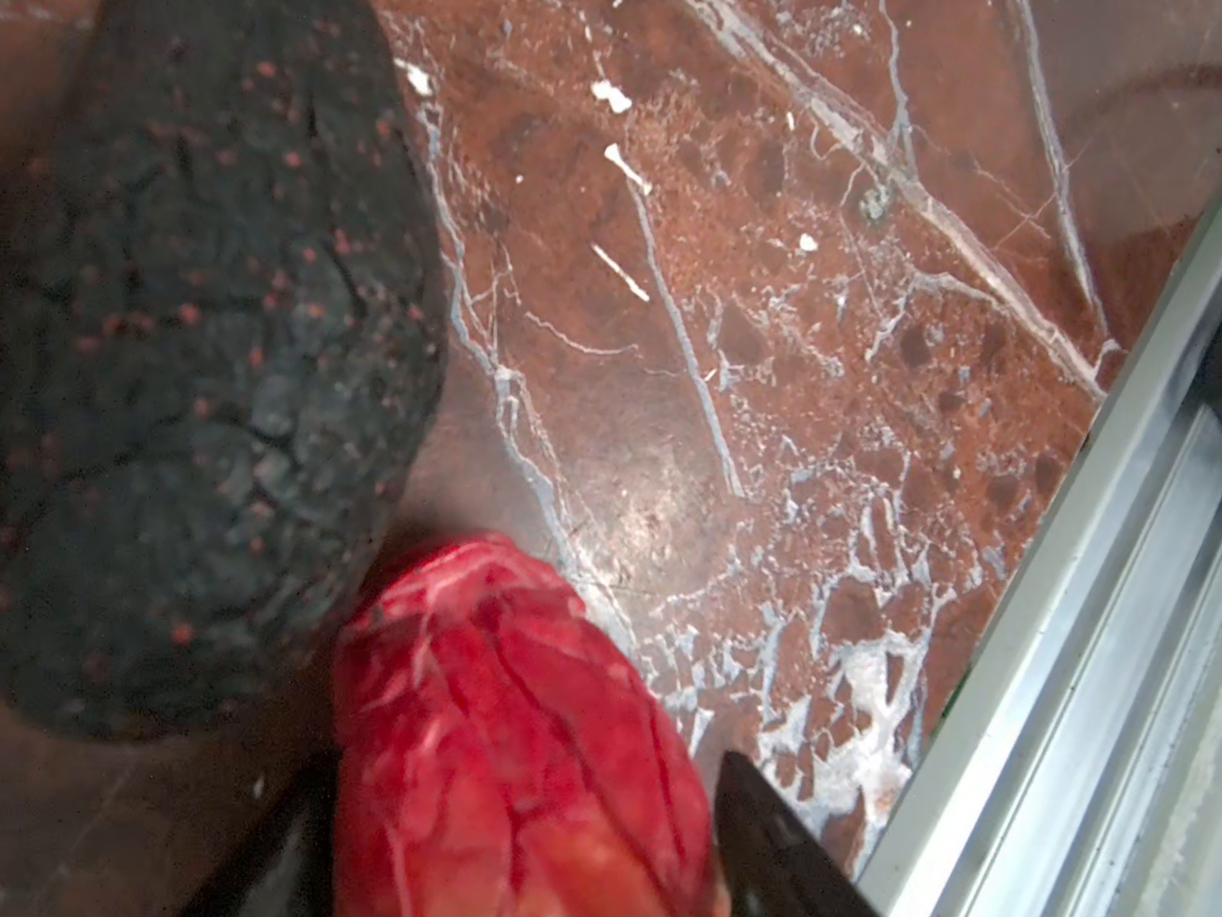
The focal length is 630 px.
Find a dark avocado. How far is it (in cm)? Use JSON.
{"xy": [216, 339], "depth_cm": 5.7}
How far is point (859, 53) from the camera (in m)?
0.157
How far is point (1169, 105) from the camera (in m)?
0.202
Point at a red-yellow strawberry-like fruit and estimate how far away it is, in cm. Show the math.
Pixel: (509, 748)
Edge pixels: (340, 763), (693, 762)
Apparent span = √((693 - 340)² + (763 - 762)²) = 353 px
Actual span ≈ 4.2 cm
Depth = focal length × actual span / apparent span = 630 × 4.2 / 353 = 7.5 cm
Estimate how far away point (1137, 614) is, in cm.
17.2
